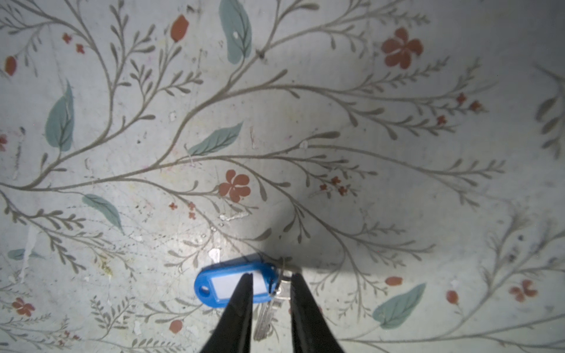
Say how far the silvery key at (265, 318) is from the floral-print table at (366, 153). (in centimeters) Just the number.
10.2
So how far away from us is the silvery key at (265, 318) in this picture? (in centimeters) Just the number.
11.5
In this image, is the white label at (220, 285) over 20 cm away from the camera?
no
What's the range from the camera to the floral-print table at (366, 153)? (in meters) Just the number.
0.090
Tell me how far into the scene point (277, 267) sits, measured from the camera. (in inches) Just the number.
4.2
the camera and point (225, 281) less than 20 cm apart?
yes
